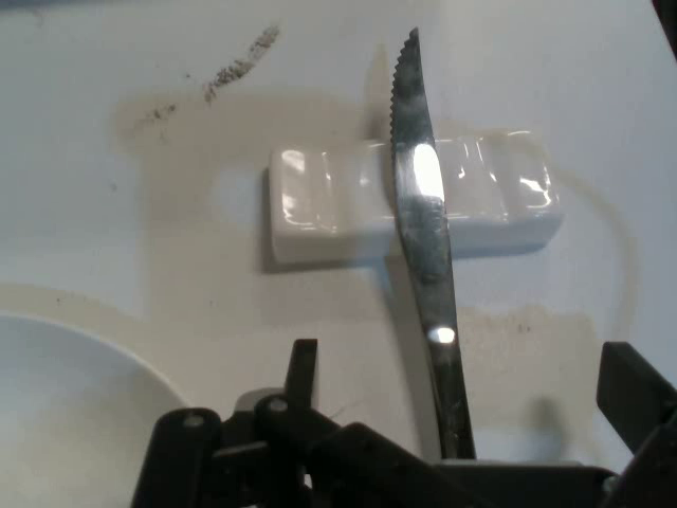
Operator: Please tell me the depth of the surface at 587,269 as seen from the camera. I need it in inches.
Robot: 9.1 in
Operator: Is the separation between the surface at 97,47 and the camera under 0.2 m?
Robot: no
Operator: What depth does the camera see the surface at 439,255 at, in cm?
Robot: 21.1 cm
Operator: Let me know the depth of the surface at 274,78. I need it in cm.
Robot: 26.2 cm
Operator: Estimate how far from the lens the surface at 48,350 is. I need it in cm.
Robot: 19.2 cm
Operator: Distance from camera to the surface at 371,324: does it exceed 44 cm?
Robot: no
